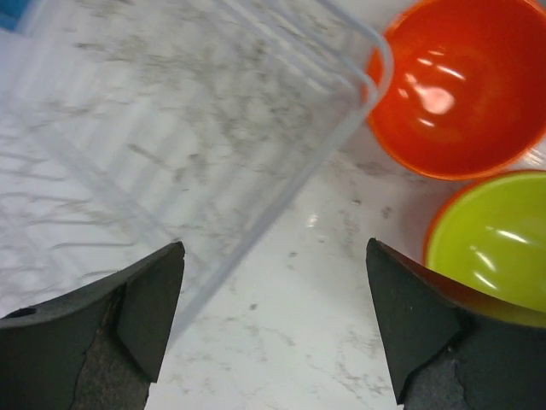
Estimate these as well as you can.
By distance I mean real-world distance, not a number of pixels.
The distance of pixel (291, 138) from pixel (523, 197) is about 166 millimetres.
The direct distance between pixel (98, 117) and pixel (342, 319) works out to 291 millimetres.
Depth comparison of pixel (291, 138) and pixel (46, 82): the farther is pixel (46, 82).
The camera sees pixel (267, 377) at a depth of 312 millimetres.
